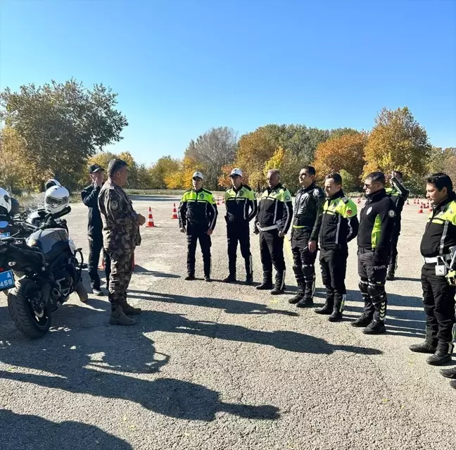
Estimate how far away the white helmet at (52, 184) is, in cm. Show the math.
Opposite edges: (44, 189), (60, 184)
Actual span ~ 27.0 cm
Span in pixels = sqrt((60 - 44)**2 + (189 - 184)**2) = 17 px
Focal length ~ 360 px
Depth = focal length * actual span / span in pixels = 360 * 27.0 / 17 = 571.8 cm
